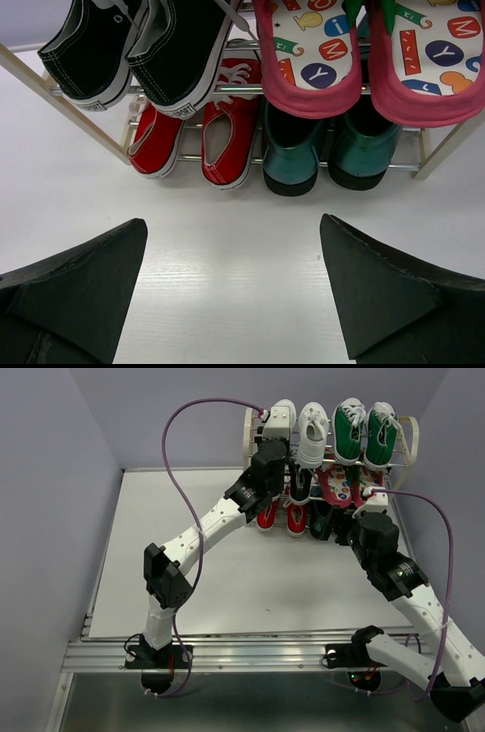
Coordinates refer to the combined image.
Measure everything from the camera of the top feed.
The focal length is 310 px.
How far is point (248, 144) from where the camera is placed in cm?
40.6

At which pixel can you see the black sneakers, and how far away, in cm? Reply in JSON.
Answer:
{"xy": [183, 55], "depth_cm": 24.8}

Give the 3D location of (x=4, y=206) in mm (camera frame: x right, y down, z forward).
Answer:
(-411, 43, 517)

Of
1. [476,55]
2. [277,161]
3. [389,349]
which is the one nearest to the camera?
[389,349]

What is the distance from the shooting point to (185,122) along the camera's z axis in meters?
0.47

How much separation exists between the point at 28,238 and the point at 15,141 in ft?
0.67

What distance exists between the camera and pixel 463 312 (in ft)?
0.17

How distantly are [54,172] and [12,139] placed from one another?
134 millimetres

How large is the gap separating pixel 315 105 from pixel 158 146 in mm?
246

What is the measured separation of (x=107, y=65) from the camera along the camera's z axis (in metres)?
0.28

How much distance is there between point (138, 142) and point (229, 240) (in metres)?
0.18

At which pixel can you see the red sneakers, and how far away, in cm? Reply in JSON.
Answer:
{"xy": [229, 144], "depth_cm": 37.9}

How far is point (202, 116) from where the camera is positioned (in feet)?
1.64

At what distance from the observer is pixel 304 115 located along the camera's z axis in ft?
0.81

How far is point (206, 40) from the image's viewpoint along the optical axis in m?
0.27

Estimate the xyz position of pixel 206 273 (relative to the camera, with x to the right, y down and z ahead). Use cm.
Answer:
(-4.9, 12.6, 42.0)

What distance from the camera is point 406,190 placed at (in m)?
0.41

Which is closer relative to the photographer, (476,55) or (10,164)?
(476,55)

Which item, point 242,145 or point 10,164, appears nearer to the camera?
point 242,145
